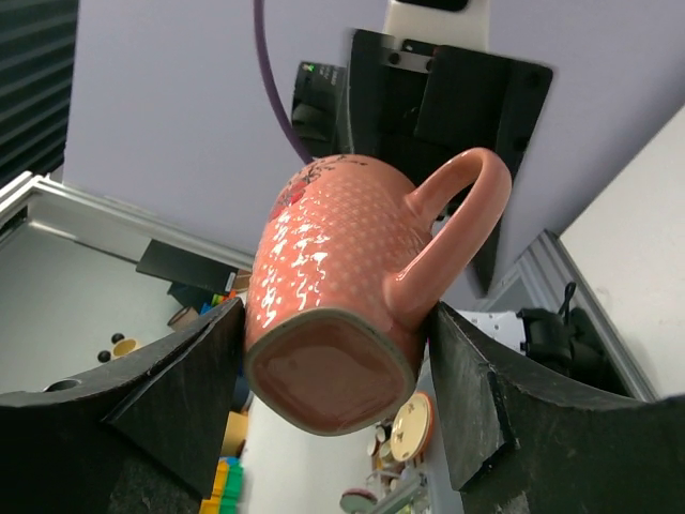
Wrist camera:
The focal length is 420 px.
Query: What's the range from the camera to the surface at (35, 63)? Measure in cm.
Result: The depth is 274.1cm.
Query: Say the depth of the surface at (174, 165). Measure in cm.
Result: Around 73.8cm.
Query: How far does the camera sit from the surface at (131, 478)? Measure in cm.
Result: The surface at (131, 478) sits about 7.2cm away.
